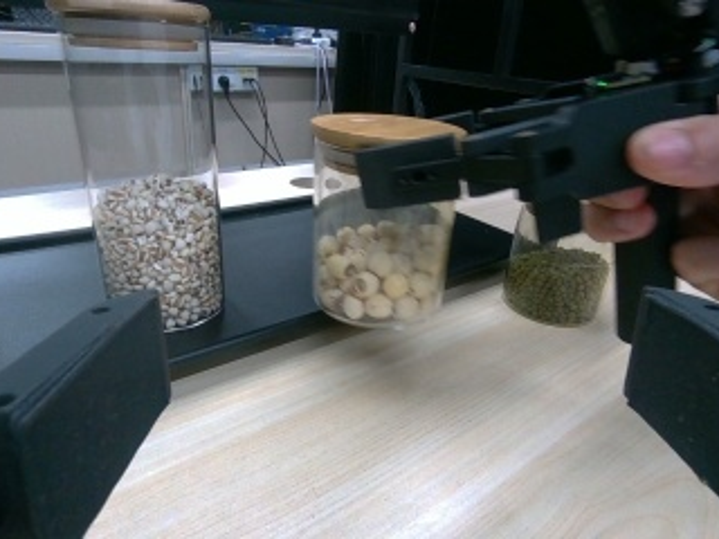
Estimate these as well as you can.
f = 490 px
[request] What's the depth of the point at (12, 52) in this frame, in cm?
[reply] 145.8 cm
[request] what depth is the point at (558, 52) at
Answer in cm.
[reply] 97.0 cm
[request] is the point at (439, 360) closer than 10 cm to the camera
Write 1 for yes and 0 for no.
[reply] 0
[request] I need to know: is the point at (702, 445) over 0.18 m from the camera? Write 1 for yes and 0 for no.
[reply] 0
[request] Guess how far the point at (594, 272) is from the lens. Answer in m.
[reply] 0.288 m
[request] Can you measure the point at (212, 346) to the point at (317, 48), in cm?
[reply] 191.5 cm
